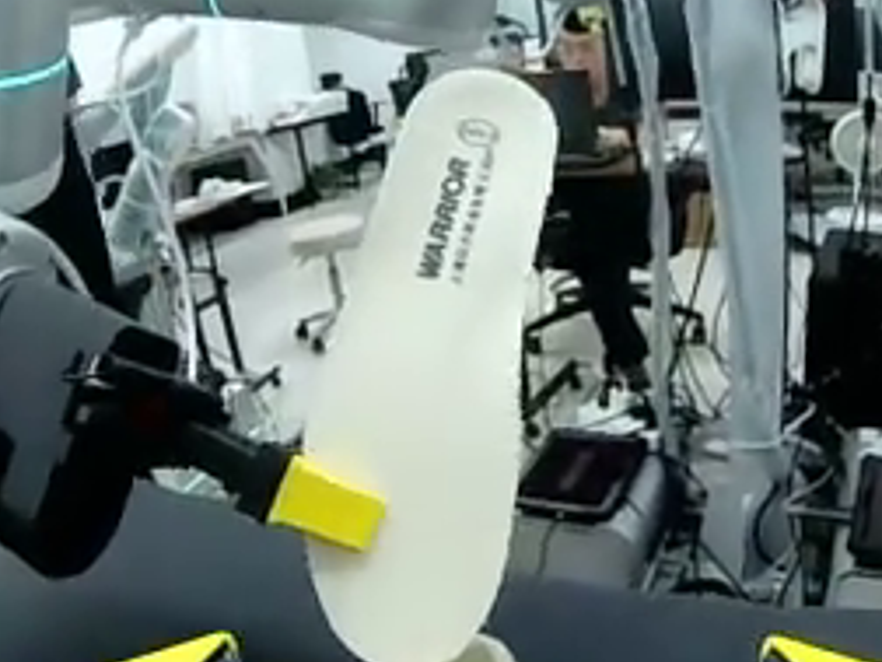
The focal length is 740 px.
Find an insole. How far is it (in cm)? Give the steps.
Position in the image: (414, 404)
Edges: (327, 356), (515, 378)
Size in pixels = sqrt((515 - 327)^2 + (378 - 356)^2) = 189 px
Physical size ≈ 7.3 cm
Distance from the camera = focal length * physical size / size in pixels = 740 * 7.3 / 189 = 28.6 cm
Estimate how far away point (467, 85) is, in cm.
29.9
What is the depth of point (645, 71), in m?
1.061
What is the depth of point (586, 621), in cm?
40.3
